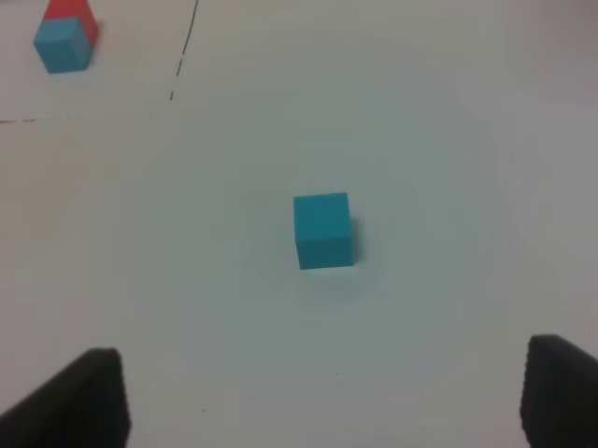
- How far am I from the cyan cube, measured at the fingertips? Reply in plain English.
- approx 11.4 inches
